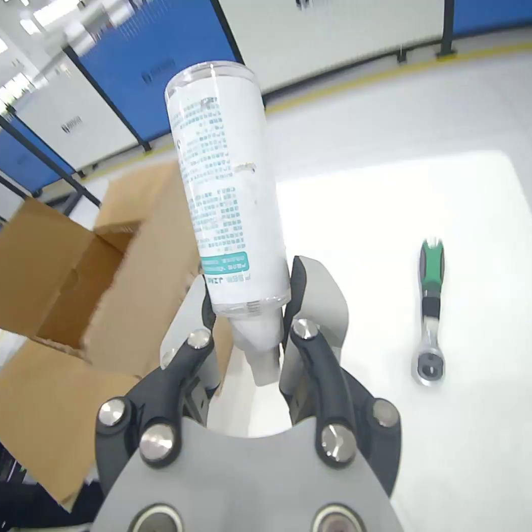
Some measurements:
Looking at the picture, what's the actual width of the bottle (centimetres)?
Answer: 3.5 cm
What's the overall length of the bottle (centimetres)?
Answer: 13.5 cm
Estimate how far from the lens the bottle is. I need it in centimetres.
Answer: 9.1 cm
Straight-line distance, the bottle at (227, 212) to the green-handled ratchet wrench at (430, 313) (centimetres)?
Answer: 31.5 cm
